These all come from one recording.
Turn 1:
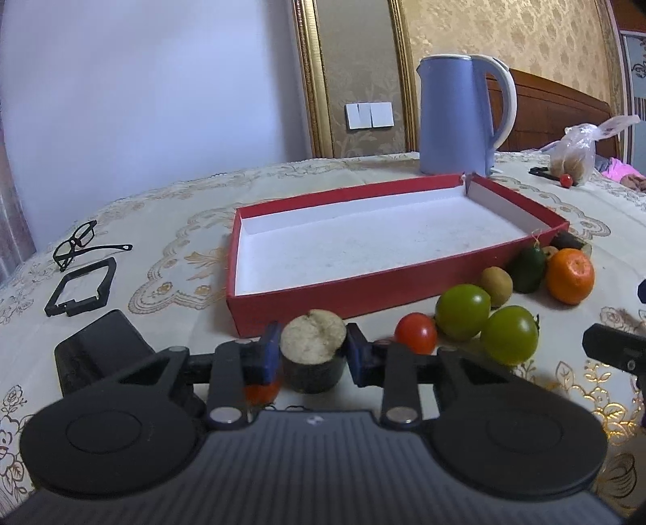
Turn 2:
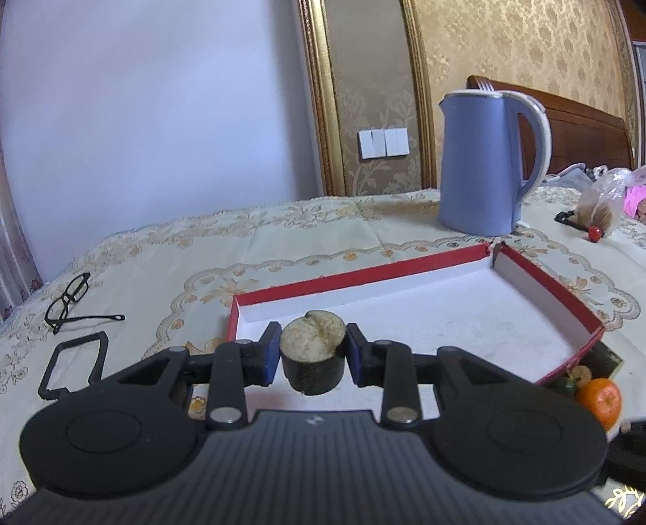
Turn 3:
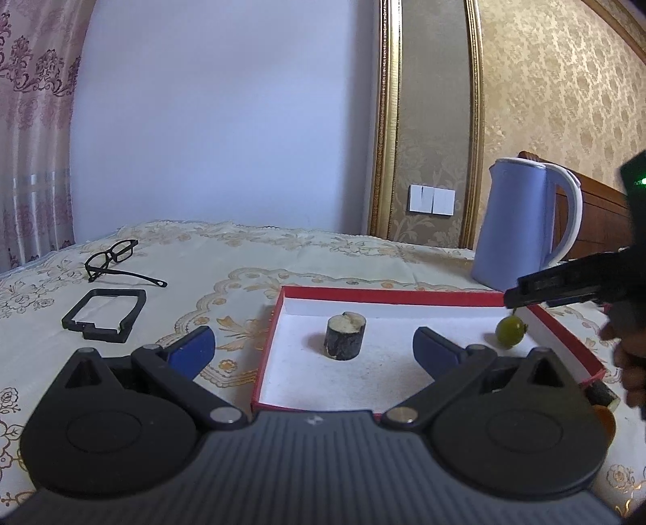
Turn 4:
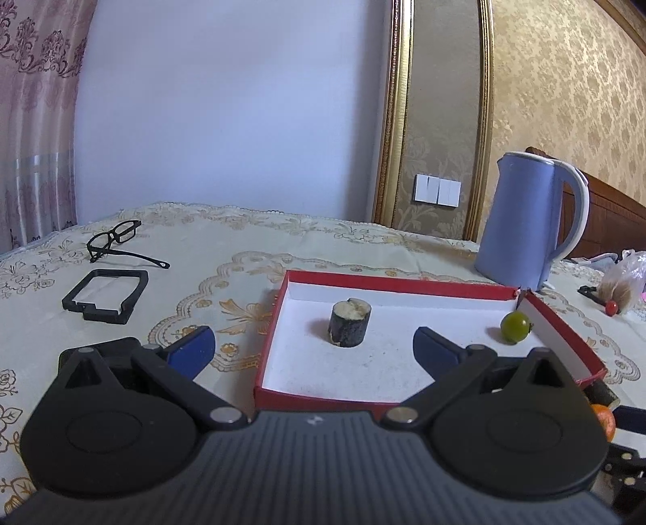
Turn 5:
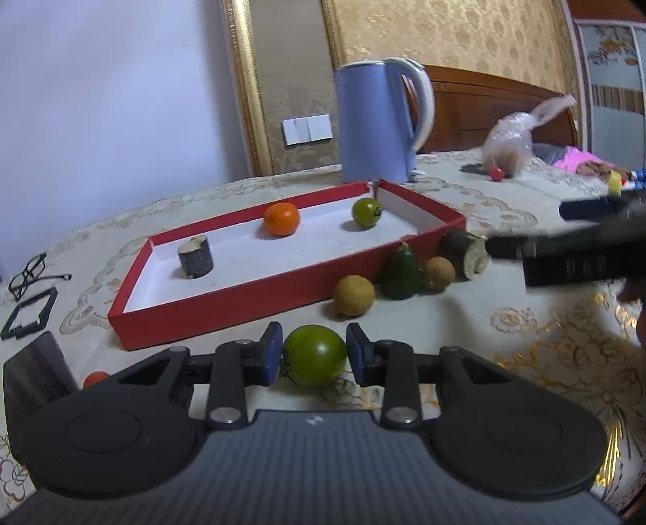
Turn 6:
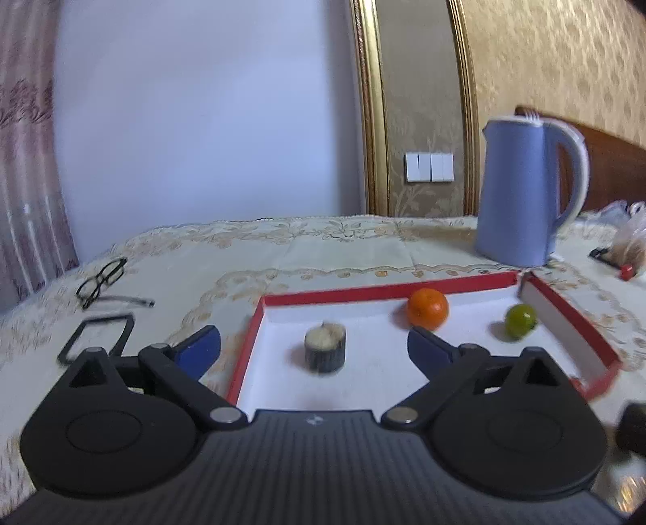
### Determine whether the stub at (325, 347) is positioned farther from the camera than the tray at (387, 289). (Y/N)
N.

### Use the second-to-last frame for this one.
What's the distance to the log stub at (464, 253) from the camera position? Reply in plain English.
Roughly 216 mm from the viewpoint.

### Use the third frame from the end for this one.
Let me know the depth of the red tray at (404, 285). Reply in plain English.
338 mm or so.

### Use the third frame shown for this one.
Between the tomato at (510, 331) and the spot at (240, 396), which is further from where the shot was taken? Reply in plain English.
I think the tomato at (510, 331).

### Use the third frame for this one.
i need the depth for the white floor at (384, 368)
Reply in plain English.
The depth is 250 mm.

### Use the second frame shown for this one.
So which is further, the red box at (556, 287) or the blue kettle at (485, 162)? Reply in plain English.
Farther: the blue kettle

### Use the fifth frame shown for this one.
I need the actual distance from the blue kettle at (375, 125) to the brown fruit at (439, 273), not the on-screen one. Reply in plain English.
Around 360 mm.

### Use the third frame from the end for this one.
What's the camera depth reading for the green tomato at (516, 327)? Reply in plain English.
The depth is 265 mm.

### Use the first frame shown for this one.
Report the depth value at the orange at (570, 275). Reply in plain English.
Close to 159 mm.

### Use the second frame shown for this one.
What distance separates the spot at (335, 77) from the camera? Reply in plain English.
Approximately 809 mm.

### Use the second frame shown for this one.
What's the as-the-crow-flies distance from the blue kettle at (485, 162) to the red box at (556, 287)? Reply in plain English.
Close to 234 mm.

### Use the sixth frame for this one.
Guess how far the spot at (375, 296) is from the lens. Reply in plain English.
Roughly 314 mm from the viewpoint.

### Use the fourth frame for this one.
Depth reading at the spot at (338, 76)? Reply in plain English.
About 910 mm.

